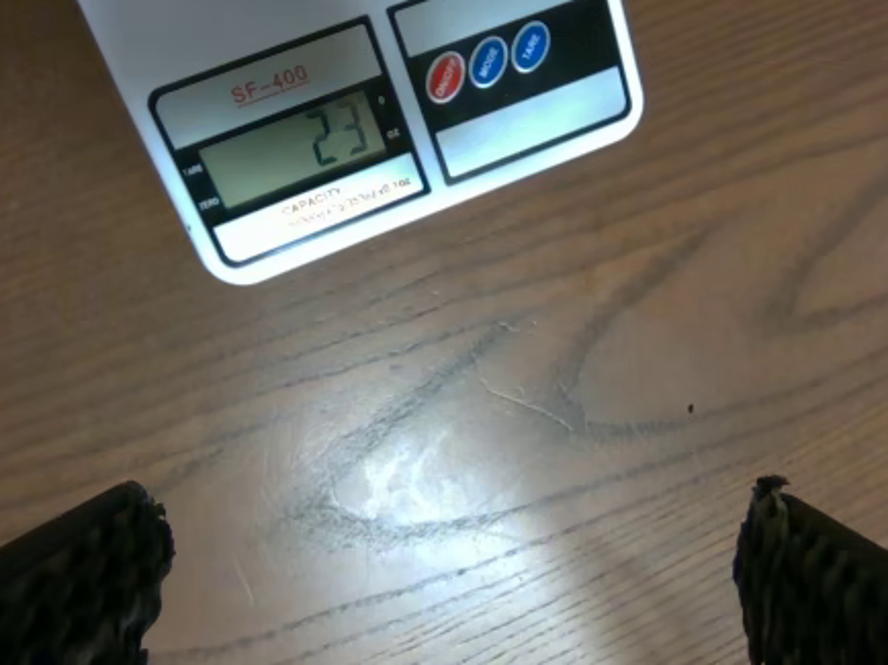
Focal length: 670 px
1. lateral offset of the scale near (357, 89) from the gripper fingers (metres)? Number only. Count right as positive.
-0.030
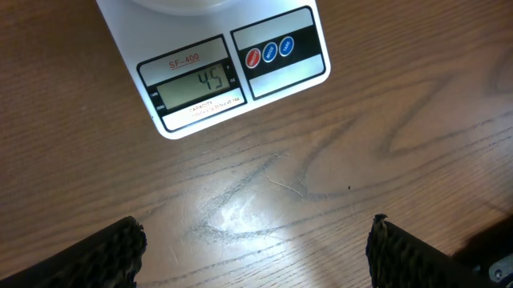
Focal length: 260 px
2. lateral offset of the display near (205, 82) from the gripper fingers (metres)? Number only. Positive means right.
-0.040
